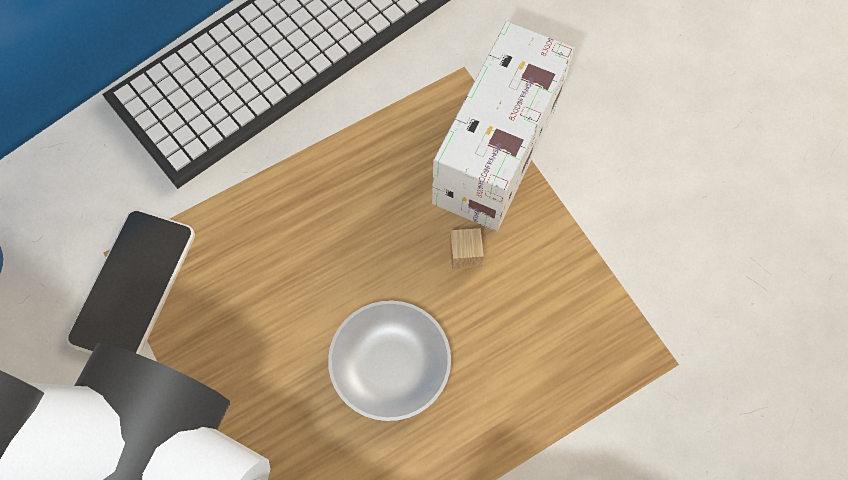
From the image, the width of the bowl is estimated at 10.7 centimeters.
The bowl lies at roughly 78.9 centimeters from the camera.
